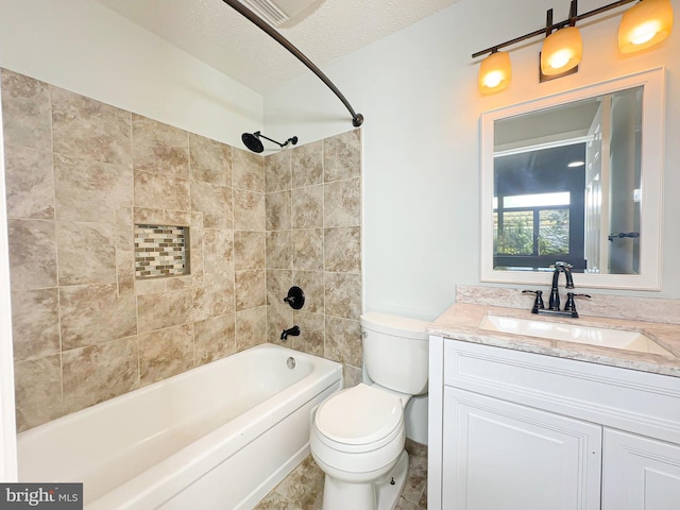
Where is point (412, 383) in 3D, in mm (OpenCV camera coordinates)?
(375, 660, 1413)

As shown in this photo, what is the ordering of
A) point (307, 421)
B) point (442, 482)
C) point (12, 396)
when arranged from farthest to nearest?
point (307, 421), point (442, 482), point (12, 396)

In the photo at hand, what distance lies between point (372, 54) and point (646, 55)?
1.26 metres

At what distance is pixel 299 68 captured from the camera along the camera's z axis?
6.31 feet

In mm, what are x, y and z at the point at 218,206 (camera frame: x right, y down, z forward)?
(-849, -337, 1913)

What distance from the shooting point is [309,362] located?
6.29ft

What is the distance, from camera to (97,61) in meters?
1.40

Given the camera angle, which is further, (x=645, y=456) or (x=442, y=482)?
(x=442, y=482)

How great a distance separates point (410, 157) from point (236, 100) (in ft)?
4.60

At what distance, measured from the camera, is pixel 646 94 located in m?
1.08

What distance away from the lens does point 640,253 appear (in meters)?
1.11

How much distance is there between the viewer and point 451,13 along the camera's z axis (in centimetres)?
143

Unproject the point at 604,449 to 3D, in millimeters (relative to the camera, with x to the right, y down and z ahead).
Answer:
(801, 592, 832)

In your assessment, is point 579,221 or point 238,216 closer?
point 579,221

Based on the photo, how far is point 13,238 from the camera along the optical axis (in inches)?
46.0

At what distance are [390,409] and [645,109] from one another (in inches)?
64.1

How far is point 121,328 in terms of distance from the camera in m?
1.49

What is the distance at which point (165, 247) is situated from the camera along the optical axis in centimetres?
170

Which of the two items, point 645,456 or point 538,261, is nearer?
point 645,456

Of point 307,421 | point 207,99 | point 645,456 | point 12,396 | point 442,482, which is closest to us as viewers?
point 12,396

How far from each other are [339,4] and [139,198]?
149 centimetres

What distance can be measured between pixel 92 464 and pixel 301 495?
103 centimetres

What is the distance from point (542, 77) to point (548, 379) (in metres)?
1.30
